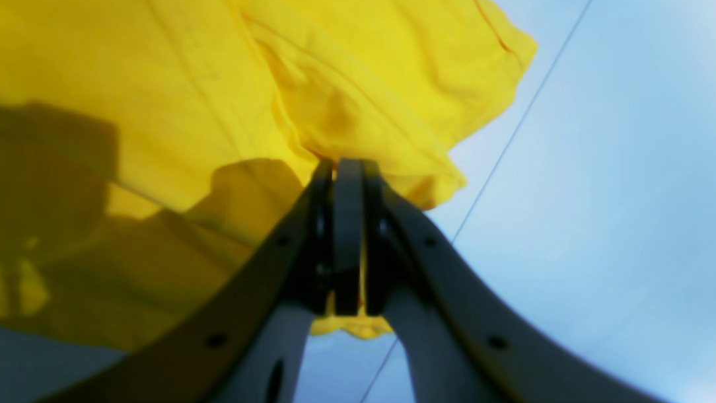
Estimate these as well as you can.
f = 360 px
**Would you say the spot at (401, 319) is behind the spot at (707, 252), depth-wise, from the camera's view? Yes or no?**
no

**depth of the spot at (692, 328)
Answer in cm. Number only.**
45.1

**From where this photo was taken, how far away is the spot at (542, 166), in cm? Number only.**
23.7

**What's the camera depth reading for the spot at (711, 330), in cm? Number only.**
48.7

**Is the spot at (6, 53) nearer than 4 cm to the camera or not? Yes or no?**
no

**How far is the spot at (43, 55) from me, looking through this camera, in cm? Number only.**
10.7

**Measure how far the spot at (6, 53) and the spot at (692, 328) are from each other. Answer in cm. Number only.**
66.3

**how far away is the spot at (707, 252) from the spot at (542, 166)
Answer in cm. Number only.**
32.3

